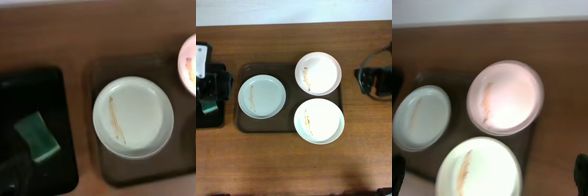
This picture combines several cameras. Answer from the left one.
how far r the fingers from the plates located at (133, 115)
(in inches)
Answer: Around 13.3 inches
